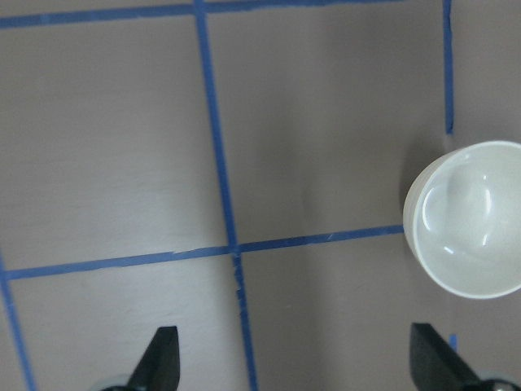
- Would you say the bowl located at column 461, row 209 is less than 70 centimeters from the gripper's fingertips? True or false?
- true
